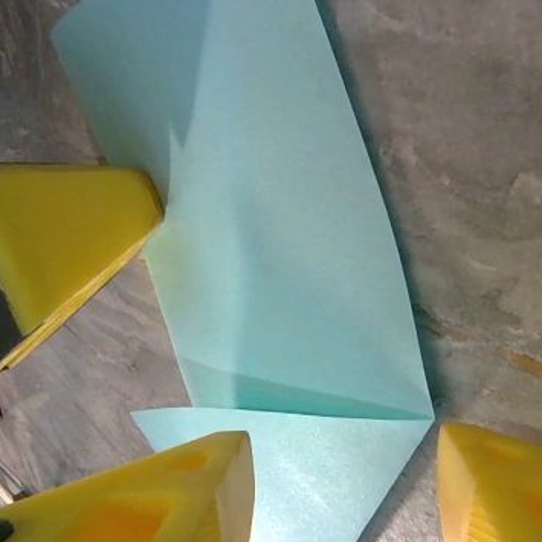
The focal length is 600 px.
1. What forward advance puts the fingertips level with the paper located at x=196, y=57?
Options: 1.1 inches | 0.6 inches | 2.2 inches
2.2 inches
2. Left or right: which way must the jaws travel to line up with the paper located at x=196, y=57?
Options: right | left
left
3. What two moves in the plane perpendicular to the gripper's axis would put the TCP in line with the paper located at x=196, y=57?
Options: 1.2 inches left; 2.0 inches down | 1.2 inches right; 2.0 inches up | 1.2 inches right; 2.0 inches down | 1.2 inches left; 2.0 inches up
1.2 inches left; 2.0 inches up
